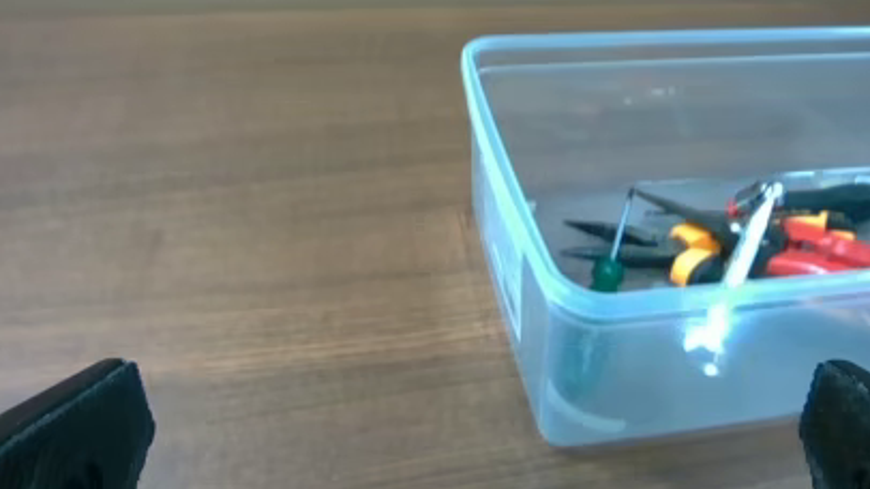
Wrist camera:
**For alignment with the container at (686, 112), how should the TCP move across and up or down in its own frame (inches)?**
right 4.6; down 3.3

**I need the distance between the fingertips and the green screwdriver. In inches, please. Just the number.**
9.8

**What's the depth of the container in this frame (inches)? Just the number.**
15.6

